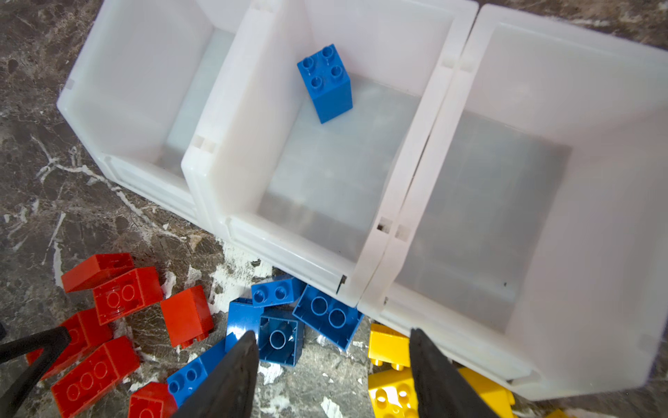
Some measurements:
1. Does the white bin seen at <291, 182> lie closer than 0.3 m to the tips of the claw? (yes/no)
yes
2. To grab the yellow studded plastic brick seen at <388, 343>, do I steer left or right?
right
3. What forward distance along the gripper's axis separates the fingertips from the yellow studded plastic brick seen at <388, 343>?
approx. 0.053 m
4. From the gripper's perspective, how far above or below its aim is the yellow studded plastic brick seen at <388, 343>?
0.075 m down
5. How would the gripper need to translate, in its own coordinates, for its tips to touch the blue brick seen at <323, 71>?
0.004 m left, 0.094 m up, 0.138 m forward
